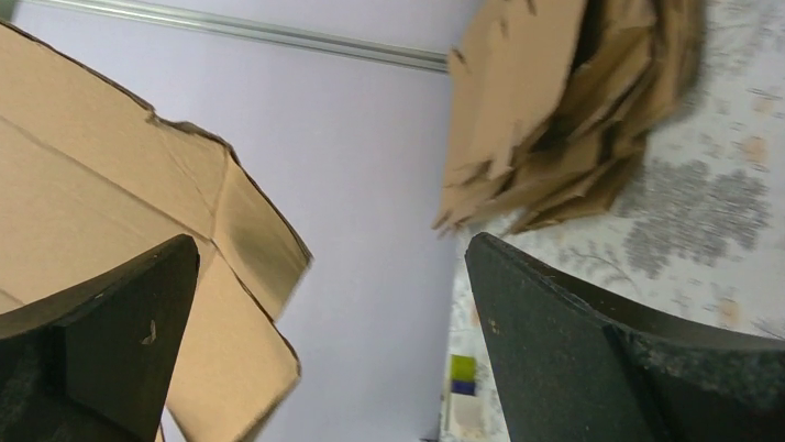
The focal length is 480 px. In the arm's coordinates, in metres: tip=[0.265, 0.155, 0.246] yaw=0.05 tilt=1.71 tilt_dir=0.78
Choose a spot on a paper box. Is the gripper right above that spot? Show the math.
Paper box: pixel (34, 179)
Where the gripper would land: right of the picture
Error right in the picture ≈ -0.003 m
Error up in the picture ≈ 0.057 m
Picture right, in the arm's axes = (cos(yaw), sin(yaw)) = (cos(0.05), sin(0.05)) = (0.999, 0.050)
Picture up, in the arm's axes = (-sin(yaw), cos(yaw)) = (-0.050, 0.999)
Move = error right × picture right + error up × picture up = -0.003 × (0.999, 0.050) + 0.057 × (-0.050, 0.999) = (-0.006, 0.057) m
New position = tip + move = (0.265, 0.155) + (-0.006, 0.057) = (0.259, 0.212) m
Distance to move = √((-0.006)² + 0.057²) = 0.057 m
Lined up (within 0.02 m)? 0.057 ≥ 0.02, so no
